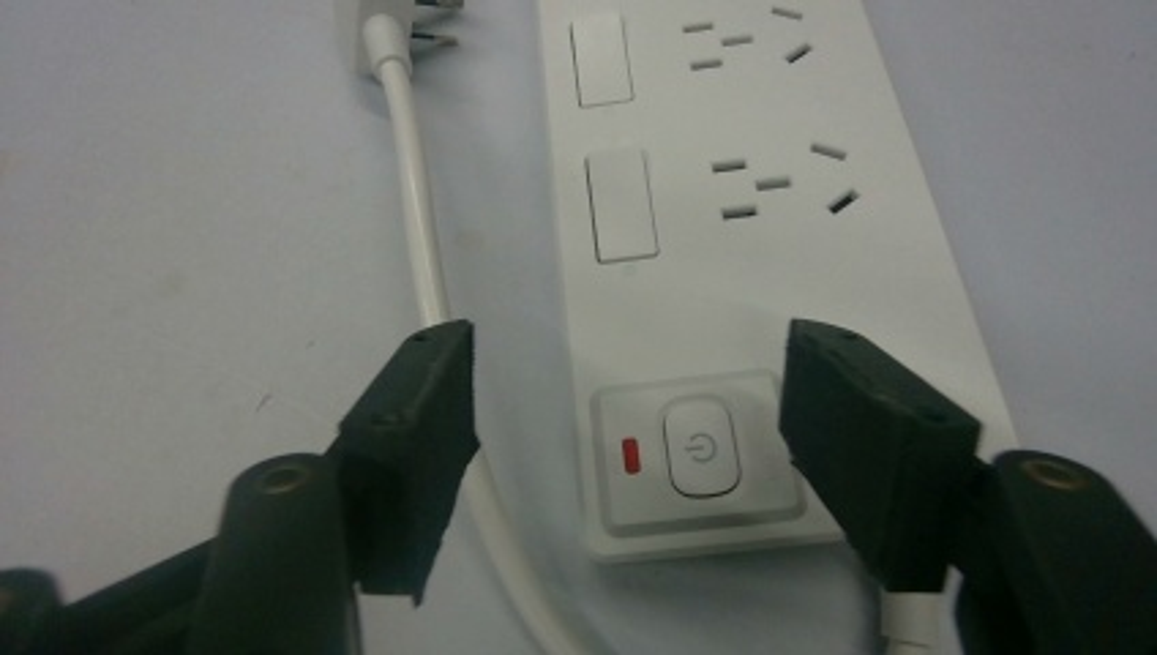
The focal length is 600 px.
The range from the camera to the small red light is 0.115 m.
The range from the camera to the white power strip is 0.134 m.
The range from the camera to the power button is 0.117 m.
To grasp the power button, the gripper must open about 0.013 m.
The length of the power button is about 0.019 m.
